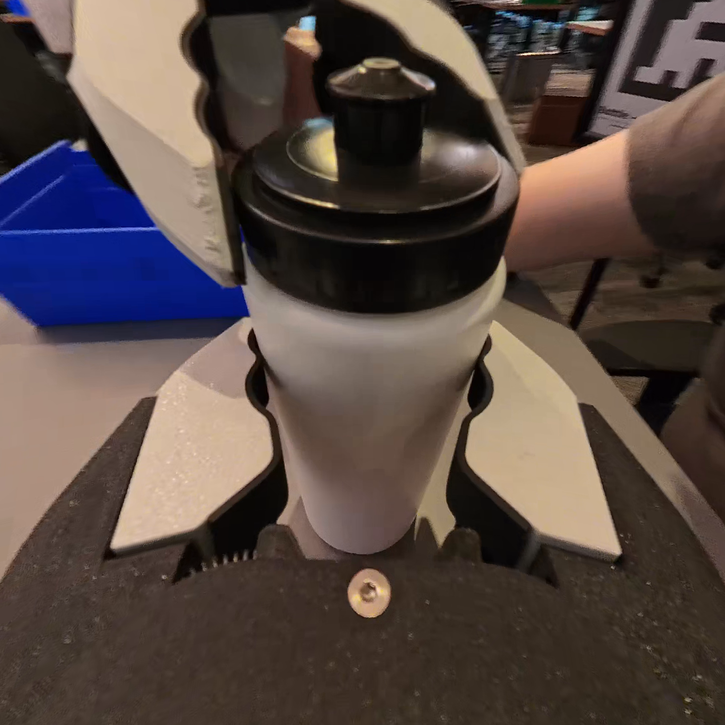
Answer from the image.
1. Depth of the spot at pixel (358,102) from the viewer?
Looks like 62 mm.
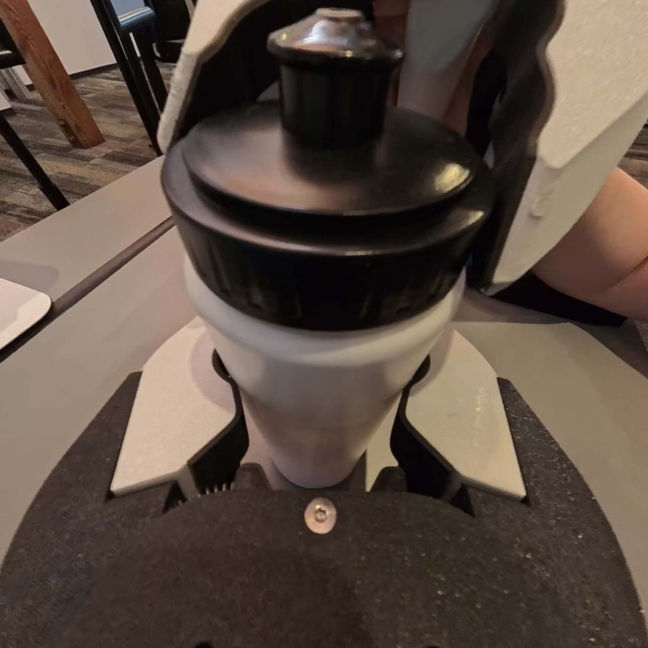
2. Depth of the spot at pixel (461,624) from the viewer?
Looks like 38 mm.
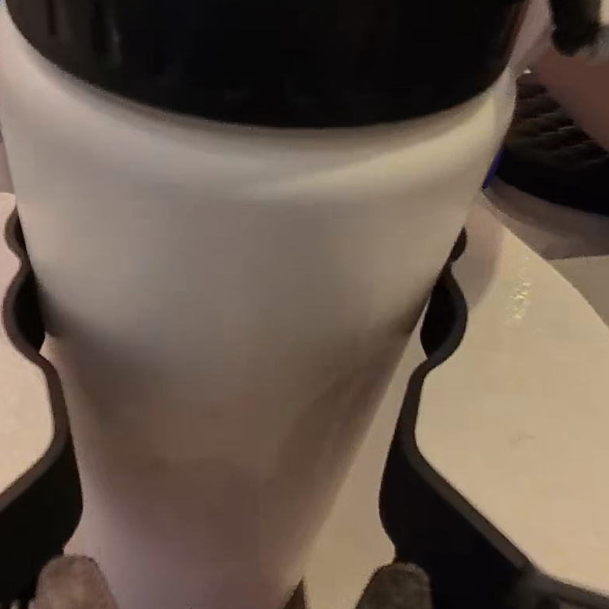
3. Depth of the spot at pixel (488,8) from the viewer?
Looks like 61 mm.
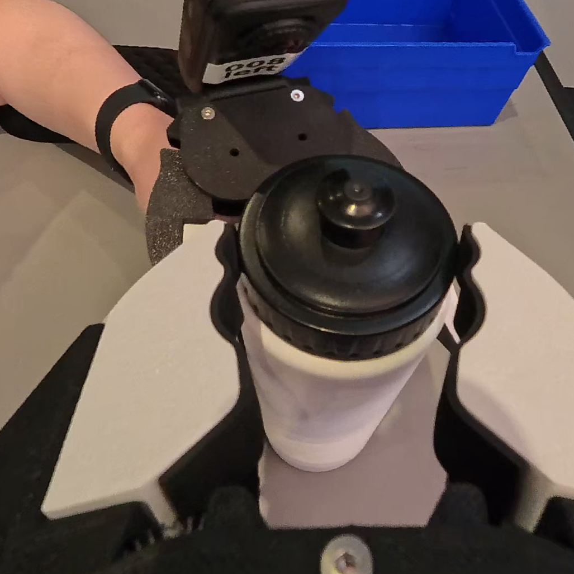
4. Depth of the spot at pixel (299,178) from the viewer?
Looks like 132 mm.
